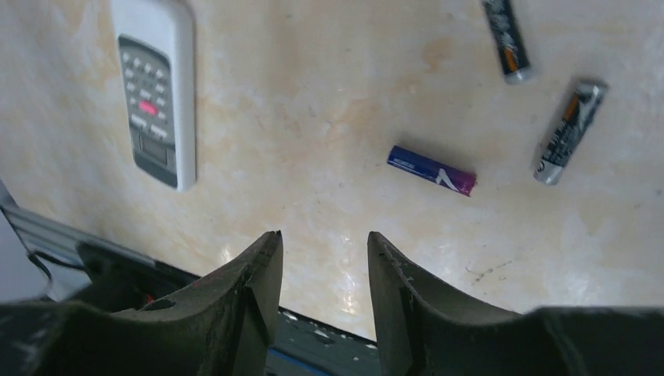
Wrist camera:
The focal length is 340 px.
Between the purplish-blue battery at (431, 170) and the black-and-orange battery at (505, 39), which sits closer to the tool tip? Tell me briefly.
That would be the purplish-blue battery.
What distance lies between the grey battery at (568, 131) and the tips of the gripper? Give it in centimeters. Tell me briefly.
Approximately 10.7 centimeters.
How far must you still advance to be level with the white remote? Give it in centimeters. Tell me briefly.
10.7 centimeters forward.
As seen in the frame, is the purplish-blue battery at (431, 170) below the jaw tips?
No.
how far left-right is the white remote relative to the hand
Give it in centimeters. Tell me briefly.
11.2 centimeters left, roughly.
